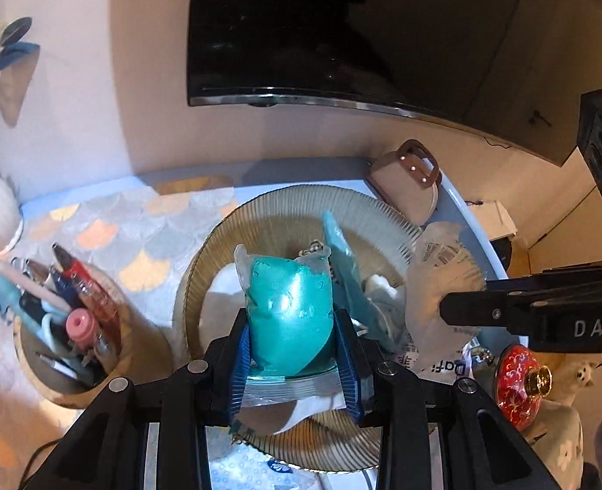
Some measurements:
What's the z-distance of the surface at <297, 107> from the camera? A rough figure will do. ~13 inches
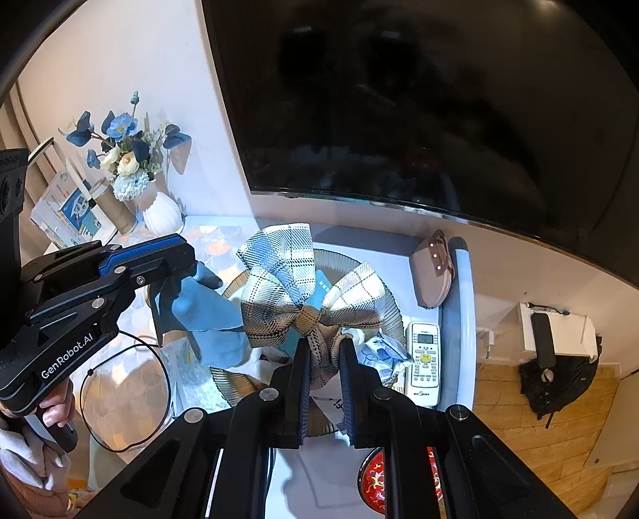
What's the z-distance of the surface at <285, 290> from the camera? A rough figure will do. ~4 inches
